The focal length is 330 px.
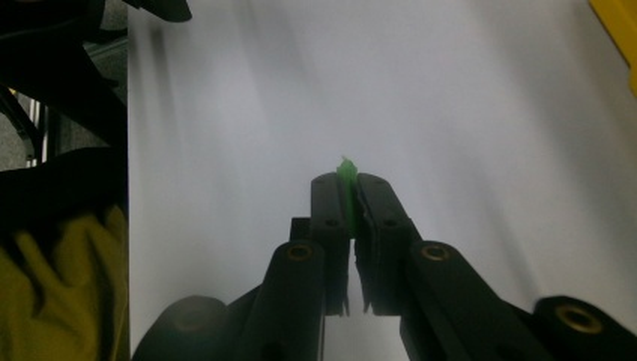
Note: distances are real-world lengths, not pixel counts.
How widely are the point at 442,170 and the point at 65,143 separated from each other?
1.348 m

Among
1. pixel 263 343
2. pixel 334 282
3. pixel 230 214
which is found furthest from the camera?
pixel 230 214

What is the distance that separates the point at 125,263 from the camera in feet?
1.050

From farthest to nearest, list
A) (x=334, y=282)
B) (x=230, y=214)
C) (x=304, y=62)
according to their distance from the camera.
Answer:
(x=304, y=62), (x=230, y=214), (x=334, y=282)

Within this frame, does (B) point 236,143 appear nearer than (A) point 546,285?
No

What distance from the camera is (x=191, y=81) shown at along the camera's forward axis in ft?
0.845

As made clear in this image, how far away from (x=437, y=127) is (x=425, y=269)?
168 millimetres

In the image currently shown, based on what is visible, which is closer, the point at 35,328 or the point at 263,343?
the point at 263,343

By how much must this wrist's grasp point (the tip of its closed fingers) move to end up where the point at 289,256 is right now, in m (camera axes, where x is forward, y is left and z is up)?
(-0.042, 0.015, -0.010)

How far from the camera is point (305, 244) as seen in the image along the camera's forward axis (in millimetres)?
74

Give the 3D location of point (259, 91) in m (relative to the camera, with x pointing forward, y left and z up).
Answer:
(0.245, 0.044, 0.067)

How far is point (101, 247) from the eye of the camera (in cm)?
32.4

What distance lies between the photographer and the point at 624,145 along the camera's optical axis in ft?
0.622

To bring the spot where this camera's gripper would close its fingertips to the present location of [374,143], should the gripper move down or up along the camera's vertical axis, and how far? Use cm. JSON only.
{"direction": "up", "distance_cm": 3.1}

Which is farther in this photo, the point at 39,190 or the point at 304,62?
the point at 39,190

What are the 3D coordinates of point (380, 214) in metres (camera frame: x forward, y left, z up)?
(0.080, -0.015, -0.008)

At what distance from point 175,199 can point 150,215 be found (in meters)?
0.020

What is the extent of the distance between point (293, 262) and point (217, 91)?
0.706 feet

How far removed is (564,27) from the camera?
216 mm

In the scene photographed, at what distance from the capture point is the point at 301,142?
0.227 meters

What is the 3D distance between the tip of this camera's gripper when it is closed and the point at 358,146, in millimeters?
112

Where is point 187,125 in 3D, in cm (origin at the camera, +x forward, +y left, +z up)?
(24.7, 9.9, 4.1)

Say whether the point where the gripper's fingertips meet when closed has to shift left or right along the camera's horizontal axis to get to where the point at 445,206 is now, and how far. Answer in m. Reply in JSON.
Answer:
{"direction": "right", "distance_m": 0.069}

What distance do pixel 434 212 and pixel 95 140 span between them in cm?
125.1

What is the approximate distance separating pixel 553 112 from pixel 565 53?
44mm

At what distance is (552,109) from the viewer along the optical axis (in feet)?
0.666

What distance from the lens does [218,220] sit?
0.221 m
